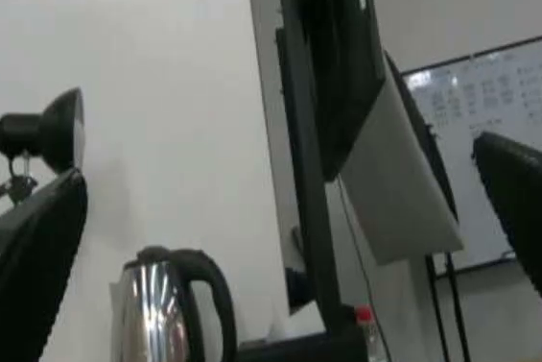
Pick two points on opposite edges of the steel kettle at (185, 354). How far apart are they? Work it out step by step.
Real size ≈ 19.3 cm
Edge pixels: (111, 354), (235, 354)
Apparent size = 235 − 111 = 124 px
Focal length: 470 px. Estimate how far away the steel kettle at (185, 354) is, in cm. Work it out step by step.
Distance from the camera = focal length × real size / apparent size = 470 × 19.3 / 124 = 73.2 cm
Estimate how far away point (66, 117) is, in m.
0.695
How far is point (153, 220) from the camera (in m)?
0.879
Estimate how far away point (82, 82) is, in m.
0.921
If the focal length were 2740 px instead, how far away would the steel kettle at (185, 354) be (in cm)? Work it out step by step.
Distance from the camera = focal length × real size / apparent size = 2740 × 19.3 / 124 = 426.5 cm
